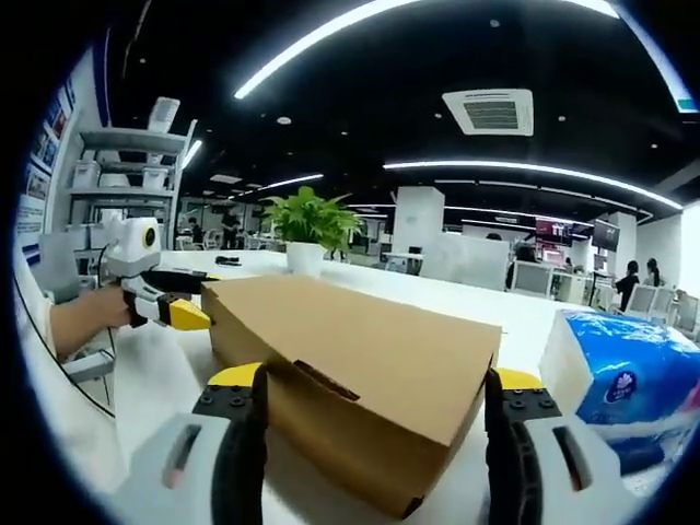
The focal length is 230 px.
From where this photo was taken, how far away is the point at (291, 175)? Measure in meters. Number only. 5.12
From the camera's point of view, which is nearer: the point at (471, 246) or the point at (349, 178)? point at (471, 246)
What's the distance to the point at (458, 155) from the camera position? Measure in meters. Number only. 3.48
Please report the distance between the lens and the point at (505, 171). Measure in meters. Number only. 3.79
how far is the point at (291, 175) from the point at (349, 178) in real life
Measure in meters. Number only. 1.44
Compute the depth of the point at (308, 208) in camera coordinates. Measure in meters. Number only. 0.78
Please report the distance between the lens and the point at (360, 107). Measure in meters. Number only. 2.52
